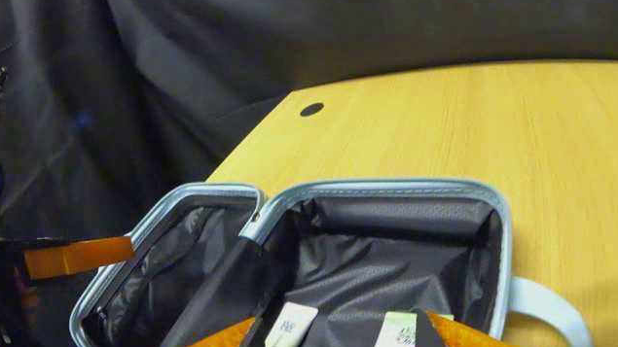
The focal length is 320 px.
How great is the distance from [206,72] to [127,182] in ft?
1.337

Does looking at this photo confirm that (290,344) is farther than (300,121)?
No

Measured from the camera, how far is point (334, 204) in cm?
31.2

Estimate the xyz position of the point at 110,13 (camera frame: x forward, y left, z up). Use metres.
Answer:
(0.649, 0.585, 0.533)

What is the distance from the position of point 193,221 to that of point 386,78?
504 mm

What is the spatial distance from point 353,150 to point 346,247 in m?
0.213

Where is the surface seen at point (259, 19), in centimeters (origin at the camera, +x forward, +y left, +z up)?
(60.7, 11.5, 38.5)

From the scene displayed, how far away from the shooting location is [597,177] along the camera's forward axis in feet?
0.807

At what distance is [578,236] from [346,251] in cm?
24.1

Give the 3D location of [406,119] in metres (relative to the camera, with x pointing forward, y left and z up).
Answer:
(0.488, -0.159, 0.103)

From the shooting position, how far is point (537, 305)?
152 mm

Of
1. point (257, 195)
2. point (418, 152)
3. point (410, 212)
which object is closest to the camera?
point (410, 212)

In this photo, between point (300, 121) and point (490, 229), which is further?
point (300, 121)

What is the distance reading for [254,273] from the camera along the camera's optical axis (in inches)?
11.44

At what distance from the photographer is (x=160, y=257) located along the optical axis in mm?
394

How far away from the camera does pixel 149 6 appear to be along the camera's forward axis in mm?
636

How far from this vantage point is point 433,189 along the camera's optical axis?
0.245 meters

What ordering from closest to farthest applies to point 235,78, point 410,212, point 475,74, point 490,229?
point 490,229, point 410,212, point 475,74, point 235,78

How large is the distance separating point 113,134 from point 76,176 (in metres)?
0.194

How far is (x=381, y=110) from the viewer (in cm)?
54.1

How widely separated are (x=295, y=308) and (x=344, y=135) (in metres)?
0.339

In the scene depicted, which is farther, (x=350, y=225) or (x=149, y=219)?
(x=149, y=219)

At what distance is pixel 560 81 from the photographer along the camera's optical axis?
1.334 ft
